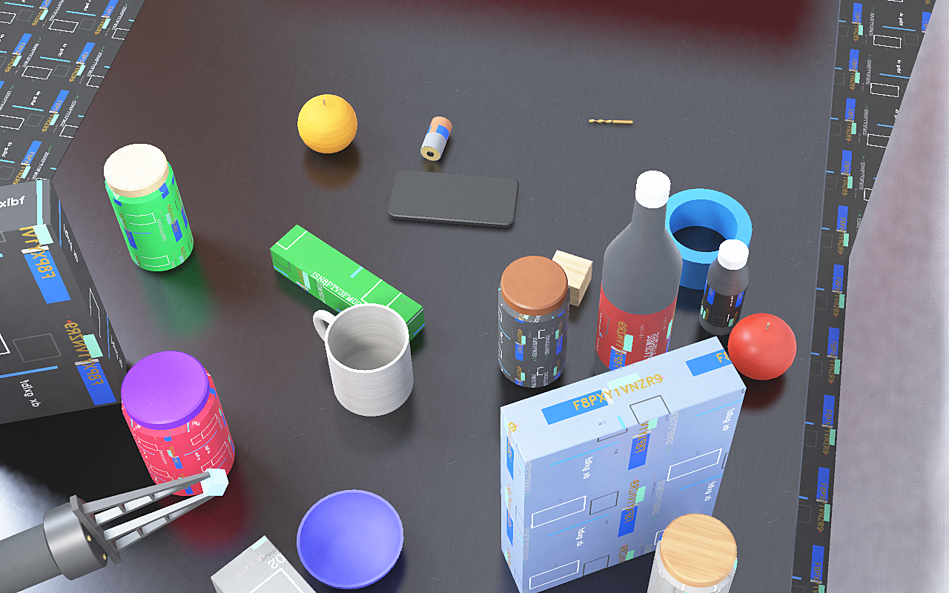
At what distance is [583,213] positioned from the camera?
157.8 cm

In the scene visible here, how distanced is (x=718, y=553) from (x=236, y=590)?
1.390ft

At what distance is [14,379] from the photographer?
136.6 centimetres

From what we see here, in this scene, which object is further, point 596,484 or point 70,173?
point 70,173

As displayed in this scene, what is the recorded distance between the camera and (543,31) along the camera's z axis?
5.771ft

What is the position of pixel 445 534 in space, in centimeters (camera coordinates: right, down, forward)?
(-2.9, 23.7, 133.9)

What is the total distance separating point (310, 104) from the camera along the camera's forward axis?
1605mm

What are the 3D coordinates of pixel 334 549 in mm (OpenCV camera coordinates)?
(-138, 249, 1328)

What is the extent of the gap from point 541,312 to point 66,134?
1.883 metres

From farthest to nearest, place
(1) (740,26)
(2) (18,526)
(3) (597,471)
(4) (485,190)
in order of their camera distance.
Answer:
(1) (740,26)
(4) (485,190)
(2) (18,526)
(3) (597,471)

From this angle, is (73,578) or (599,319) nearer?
(73,578)

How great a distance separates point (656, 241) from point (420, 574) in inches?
15.61

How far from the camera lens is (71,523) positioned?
115.1 centimetres

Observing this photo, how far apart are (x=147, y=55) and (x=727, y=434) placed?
0.963 meters

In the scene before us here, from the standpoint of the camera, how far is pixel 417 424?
1415mm

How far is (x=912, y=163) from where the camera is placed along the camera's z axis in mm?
2107

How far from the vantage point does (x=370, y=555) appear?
4.342 feet
